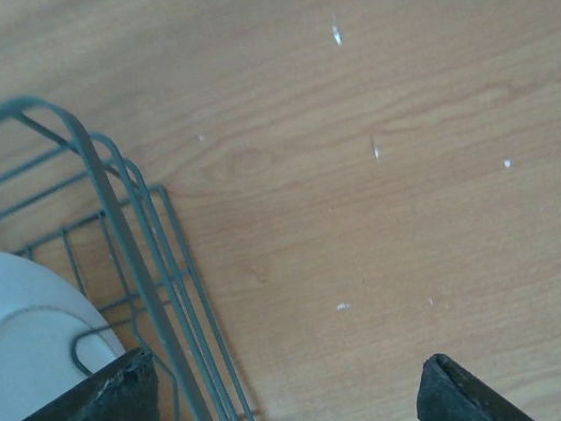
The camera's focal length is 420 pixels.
Point (x=5, y=178) is less than 0.1 m from camera, true?
[A] Yes
[B] No
B
Point (x=377, y=61): more than 0.6 m from the lens or not?
[A] Yes
[B] No
B
How far back from the lens is point (x=22, y=250)?
[A] 1.011 m
[B] 1.876 m
[C] 0.545 m
[D] 0.293 m
D
Say the depth of point (x=499, y=43).
[A] 0.376 m
[B] 0.254 m
B
